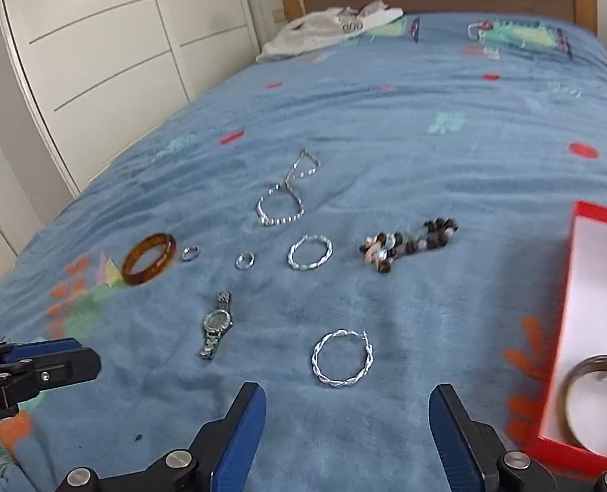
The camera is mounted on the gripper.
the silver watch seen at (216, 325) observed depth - 11.0 in
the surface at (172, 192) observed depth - 19.3 in
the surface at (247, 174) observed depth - 18.0 in
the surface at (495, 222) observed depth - 11.0 in
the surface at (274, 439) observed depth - 7.5 in
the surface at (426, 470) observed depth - 5.9 in
